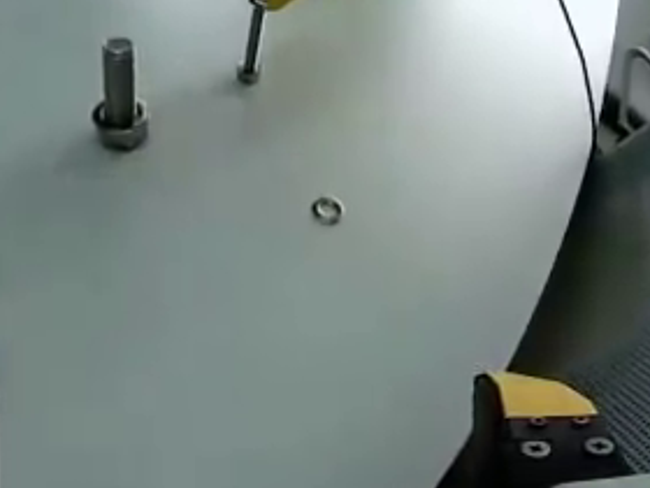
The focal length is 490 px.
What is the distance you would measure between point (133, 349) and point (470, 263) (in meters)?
0.20

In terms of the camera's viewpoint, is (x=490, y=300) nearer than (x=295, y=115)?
Yes

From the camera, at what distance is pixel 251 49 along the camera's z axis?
0.33 m

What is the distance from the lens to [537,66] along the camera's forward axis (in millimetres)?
516

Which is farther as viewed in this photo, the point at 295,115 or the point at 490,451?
the point at 295,115

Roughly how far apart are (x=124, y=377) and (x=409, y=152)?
9.45 inches

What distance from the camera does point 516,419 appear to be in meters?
0.10

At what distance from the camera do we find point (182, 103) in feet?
1.04

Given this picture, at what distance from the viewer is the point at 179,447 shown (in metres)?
0.18

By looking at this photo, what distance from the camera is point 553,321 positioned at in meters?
0.29

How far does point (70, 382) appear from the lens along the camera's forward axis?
0.18m

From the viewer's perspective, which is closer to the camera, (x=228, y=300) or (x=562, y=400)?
(x=562, y=400)

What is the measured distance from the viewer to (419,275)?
0.899ft

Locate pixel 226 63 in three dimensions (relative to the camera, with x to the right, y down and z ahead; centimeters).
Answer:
(-7.4, -14.0, 35.9)

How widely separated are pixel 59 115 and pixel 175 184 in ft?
0.33

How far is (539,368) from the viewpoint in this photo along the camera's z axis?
0.26 metres

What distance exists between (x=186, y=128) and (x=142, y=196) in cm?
6.6

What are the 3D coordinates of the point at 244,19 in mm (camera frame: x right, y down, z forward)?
(-69, -205, 414)

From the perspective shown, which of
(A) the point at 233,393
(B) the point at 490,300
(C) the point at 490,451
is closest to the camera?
(C) the point at 490,451

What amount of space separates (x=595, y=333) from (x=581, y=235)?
10.4 centimetres

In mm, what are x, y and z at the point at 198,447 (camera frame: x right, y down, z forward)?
(-48, 85, 186)

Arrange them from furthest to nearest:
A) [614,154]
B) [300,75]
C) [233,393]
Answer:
1. [614,154]
2. [300,75]
3. [233,393]

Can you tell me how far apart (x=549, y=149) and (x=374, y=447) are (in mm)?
308
